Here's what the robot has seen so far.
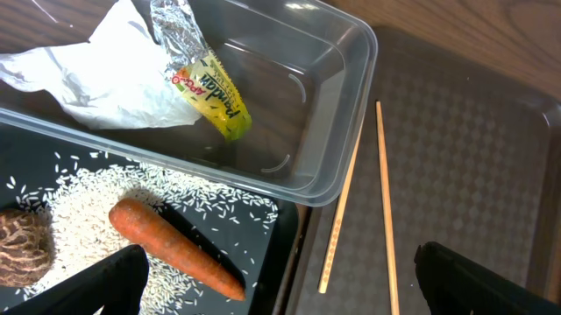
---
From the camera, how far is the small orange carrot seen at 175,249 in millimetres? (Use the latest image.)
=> 228 mm
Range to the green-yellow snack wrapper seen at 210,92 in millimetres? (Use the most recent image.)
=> 237 mm
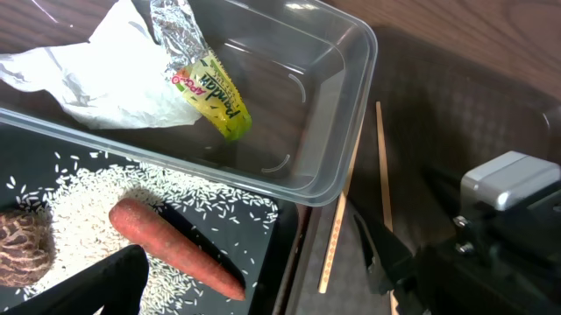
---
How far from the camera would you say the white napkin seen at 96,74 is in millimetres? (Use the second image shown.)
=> 231 mm
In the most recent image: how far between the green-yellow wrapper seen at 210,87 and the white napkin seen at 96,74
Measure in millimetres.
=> 94 mm
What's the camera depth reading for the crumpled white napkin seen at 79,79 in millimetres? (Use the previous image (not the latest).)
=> 228 mm
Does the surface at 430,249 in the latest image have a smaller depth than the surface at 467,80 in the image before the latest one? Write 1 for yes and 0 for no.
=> 1
